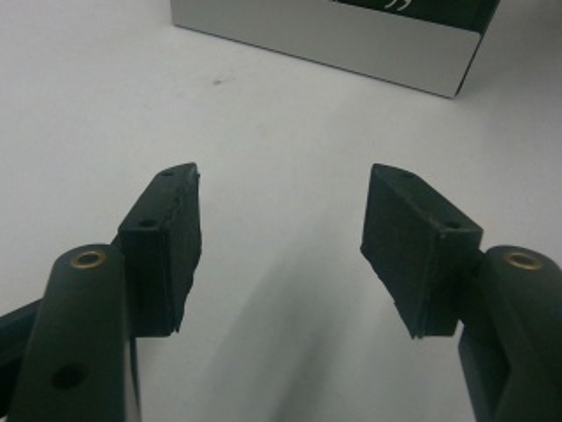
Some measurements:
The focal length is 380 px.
what is distance of the surface at column 88, row 276 to the camera
Report lengths in millimeters.

about 67 millimetres

what is distance of the surface at column 108, row 192 to the camera
Report lengths in millimeters.

about 155 millimetres

what is distance of the surface at column 78, row 78 to the camera
Report lengths in millimeters.

about 196 millimetres

what is distance of the surface at column 271, row 74 to the camera
Report lengths in millimeters.

about 193 millimetres

